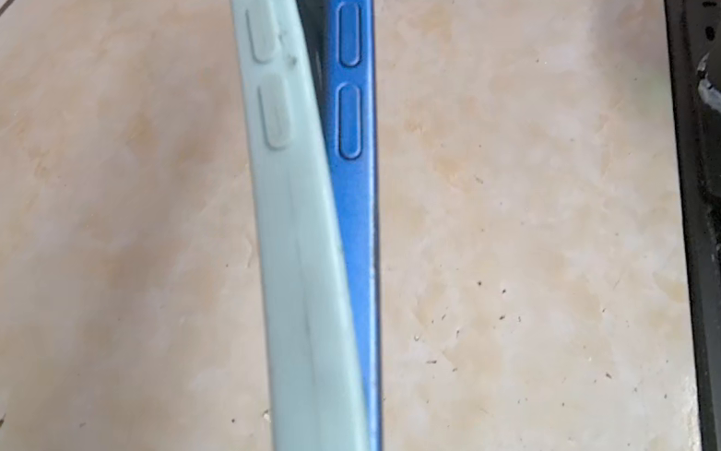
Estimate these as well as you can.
how far apart point x=655, y=391 and the blue slab phone at x=349, y=80
Use centimeters. Answer: 33.0 cm
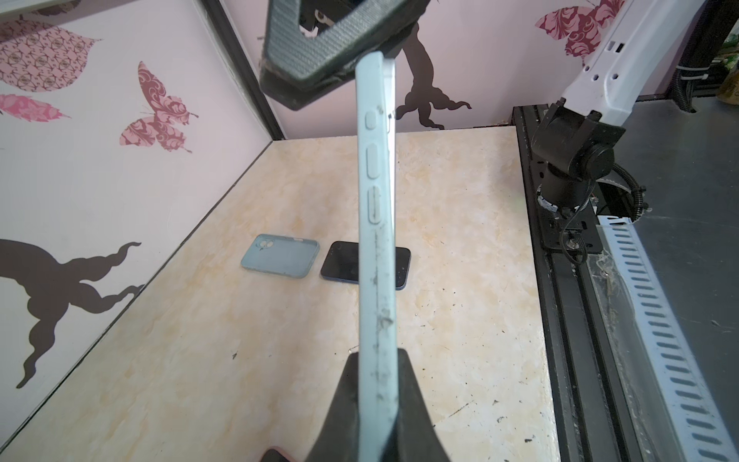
how far apart the case at x=375, y=240 and the bare dark handset at x=341, y=262
Use centimeters. Answer: 38.1 cm
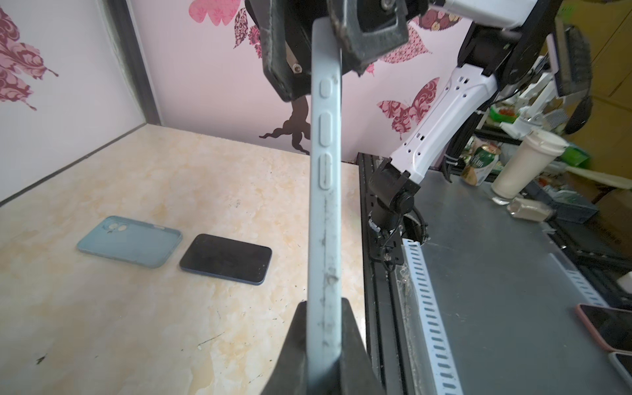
how far apart the bare dark phone at x=225, y=257 and point x=384, y=269
Use centimeters. Answer: 30.0 cm
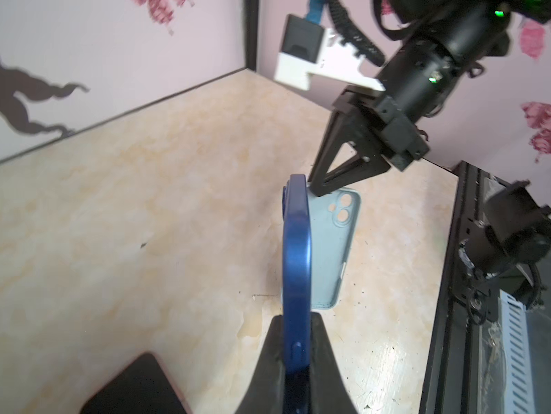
how far apart the empty pale blue phone case at x=333, y=251 and point x=80, y=210
Use centimeters. Answer: 39.0 cm
